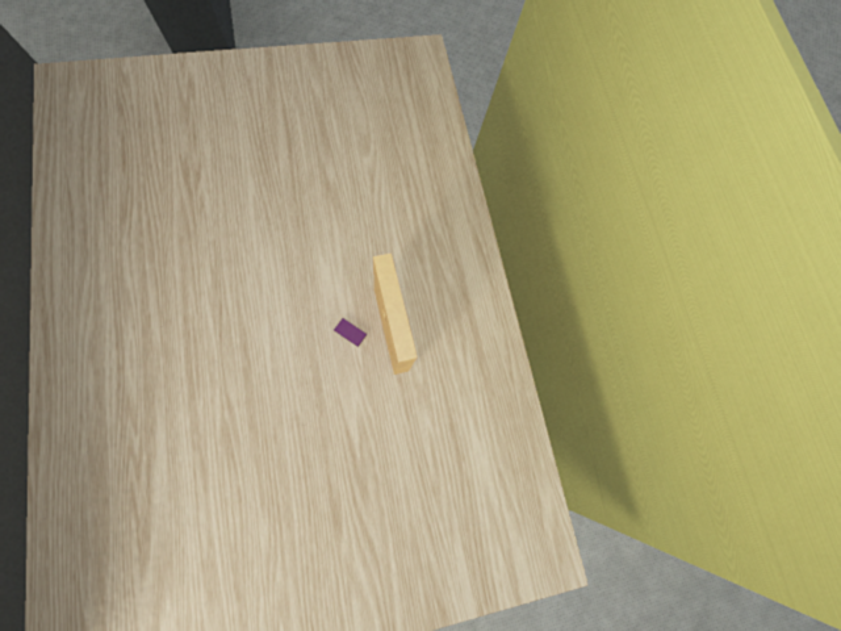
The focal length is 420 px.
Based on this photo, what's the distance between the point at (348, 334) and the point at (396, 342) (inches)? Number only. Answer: 8.1
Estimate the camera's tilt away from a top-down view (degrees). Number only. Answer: 16
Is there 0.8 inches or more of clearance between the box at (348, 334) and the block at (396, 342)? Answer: Yes.
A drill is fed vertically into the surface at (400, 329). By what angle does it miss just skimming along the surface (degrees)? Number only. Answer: 90
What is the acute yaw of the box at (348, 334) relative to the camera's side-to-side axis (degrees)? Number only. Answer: 33
